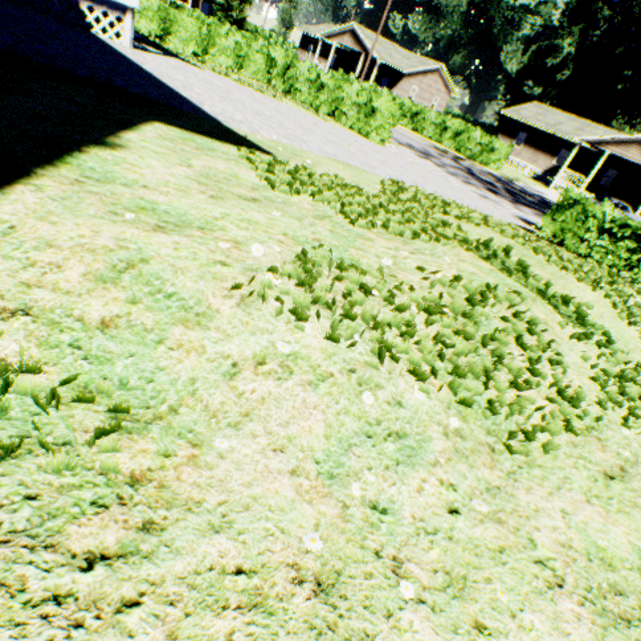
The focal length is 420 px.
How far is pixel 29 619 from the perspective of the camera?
1.06 meters

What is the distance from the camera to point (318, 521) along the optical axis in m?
1.72

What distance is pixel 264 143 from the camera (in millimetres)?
6403

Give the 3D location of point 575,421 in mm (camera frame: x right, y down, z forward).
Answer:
(2035, 820, 3427)

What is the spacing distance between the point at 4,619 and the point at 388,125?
80.7 feet

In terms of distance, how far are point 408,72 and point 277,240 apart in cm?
5647

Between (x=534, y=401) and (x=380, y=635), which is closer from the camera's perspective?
(x=380, y=635)

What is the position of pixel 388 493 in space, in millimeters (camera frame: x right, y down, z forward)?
(328, 844, 2026)

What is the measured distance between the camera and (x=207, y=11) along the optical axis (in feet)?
227

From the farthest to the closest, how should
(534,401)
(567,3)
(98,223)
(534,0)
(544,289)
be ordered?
(534,0) > (567,3) > (544,289) > (534,401) > (98,223)

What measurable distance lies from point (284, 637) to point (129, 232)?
7.21 feet

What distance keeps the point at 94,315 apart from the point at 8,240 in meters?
0.63

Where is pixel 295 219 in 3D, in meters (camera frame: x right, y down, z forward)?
(-0.23, -0.89, 3.82)

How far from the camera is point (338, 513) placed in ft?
5.89

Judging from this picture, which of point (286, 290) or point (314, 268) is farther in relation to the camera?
point (314, 268)

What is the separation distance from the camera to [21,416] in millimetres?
1580

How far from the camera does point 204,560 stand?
1.38 m

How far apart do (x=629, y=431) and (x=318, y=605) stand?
11.5 feet

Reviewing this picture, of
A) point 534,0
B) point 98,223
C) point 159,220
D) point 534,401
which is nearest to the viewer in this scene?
point 98,223

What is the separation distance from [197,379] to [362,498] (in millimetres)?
956

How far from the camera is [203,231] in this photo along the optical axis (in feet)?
9.65

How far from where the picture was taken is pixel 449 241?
4872mm

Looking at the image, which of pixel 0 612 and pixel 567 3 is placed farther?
pixel 567 3
